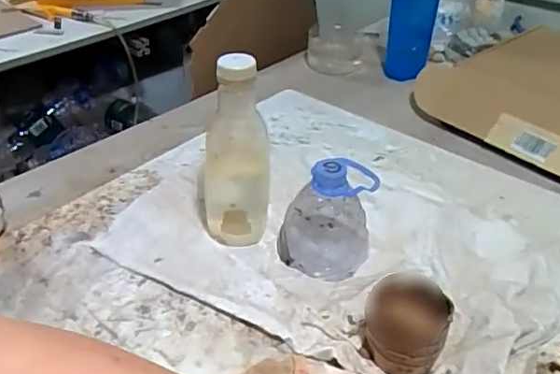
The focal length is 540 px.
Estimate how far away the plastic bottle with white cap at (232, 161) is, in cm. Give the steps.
Edge pixels: (236, 53), (236, 246)
Actual size ≈ 21.4 cm
Size in the image = 246 - 53 = 193 px
Depth = focal length · actual size / size in the image = 540 · 21.4 / 193 = 59.9 cm
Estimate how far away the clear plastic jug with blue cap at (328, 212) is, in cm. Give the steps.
Edge pixels: (344, 158), (314, 278)
Actual size ≈ 13.5 cm
Size in the image = √((344 - 314)² + (278 - 158)²) = 124 px
Depth = focal length · actual size / size in the image = 540 · 13.5 / 124 = 58.8 cm
